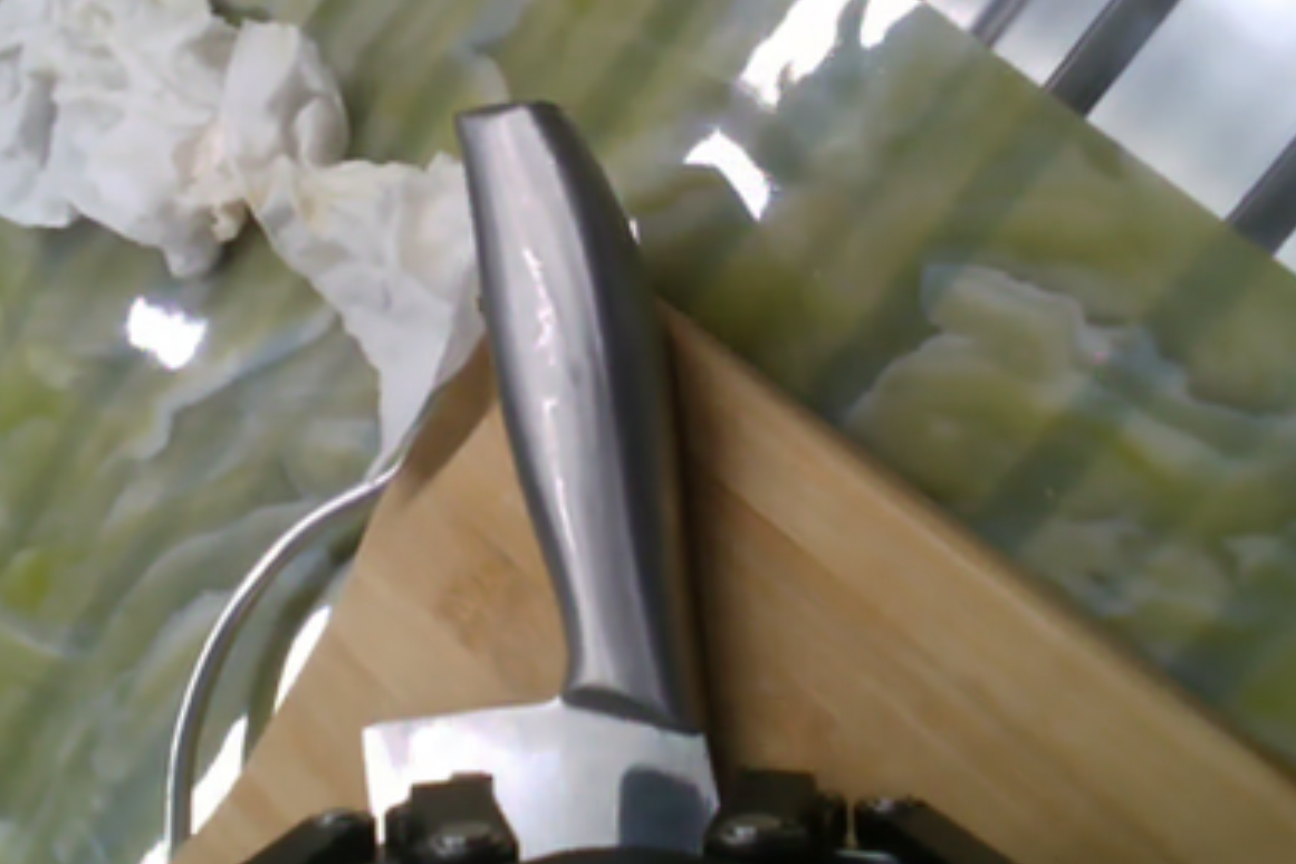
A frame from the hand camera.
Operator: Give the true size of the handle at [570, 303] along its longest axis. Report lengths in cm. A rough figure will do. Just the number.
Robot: 10
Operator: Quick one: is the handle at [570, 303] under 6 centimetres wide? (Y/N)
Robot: Y
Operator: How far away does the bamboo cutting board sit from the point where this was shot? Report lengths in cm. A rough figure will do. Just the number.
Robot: 25
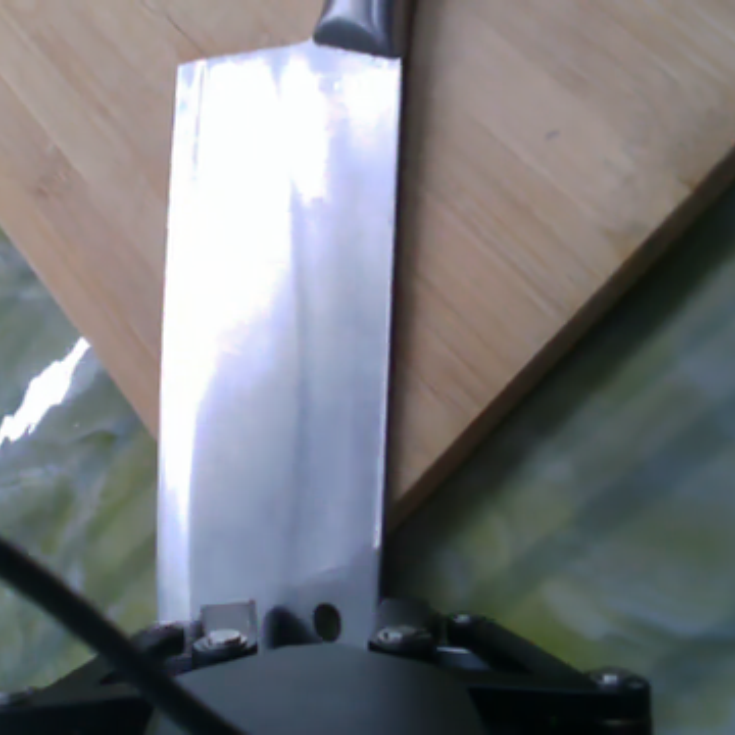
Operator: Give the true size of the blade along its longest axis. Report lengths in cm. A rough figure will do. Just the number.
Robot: 16
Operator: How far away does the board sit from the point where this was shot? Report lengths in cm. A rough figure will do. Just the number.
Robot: 23
